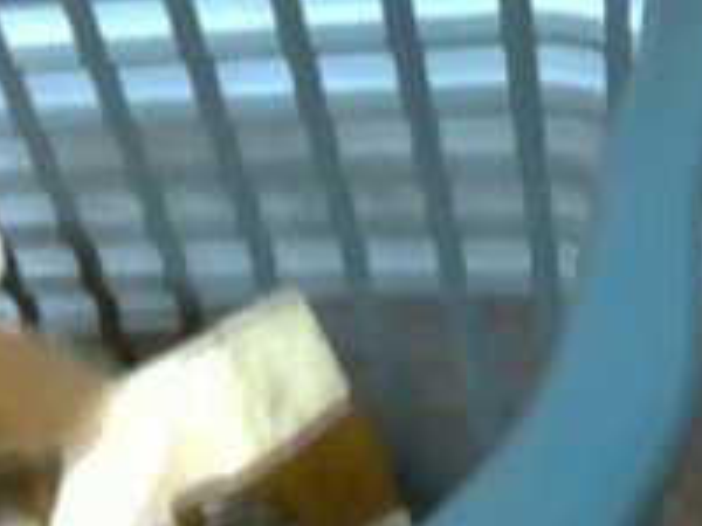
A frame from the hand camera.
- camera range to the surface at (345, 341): 45.9 centimetres.
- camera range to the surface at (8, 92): 44.5 centimetres.
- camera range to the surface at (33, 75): 44.0 centimetres.
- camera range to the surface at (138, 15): 41.8 centimetres.
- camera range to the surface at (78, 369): 40.4 centimetres.
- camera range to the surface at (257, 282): 45.6 centimetres.
